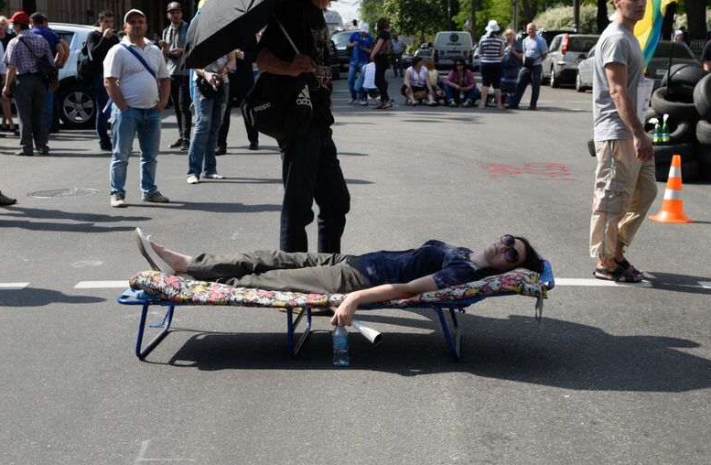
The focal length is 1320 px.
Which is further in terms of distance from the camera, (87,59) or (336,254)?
(87,59)

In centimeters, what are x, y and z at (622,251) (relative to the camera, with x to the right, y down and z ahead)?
(177, 13, 885)

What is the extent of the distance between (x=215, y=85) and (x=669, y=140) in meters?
5.05

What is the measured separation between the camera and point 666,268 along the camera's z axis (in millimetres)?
9427

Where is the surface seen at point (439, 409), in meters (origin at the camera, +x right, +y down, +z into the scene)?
(0.37, 0.78, 5.83)

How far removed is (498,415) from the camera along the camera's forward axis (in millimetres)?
5748

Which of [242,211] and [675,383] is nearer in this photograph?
[675,383]

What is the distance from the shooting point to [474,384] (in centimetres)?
626

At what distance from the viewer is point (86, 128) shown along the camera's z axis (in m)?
21.8

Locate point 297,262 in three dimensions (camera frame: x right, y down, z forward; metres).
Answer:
(-0.31, 0.16, 7.18)

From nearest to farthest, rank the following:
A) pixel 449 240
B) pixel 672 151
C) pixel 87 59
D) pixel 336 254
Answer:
pixel 336 254 → pixel 449 240 → pixel 672 151 → pixel 87 59

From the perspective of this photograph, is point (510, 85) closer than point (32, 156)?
No

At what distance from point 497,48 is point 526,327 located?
21392 mm

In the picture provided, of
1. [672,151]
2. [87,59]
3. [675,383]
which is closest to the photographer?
[675,383]

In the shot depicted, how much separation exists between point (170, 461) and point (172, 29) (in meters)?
13.4

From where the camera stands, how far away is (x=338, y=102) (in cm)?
3243

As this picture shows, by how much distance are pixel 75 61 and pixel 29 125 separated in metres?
4.03

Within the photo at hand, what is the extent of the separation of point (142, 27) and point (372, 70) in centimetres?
1723

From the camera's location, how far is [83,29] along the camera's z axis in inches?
840

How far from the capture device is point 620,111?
27.7 feet

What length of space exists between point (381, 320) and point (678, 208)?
497cm

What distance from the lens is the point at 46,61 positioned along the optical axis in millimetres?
17094

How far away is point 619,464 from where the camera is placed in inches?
199
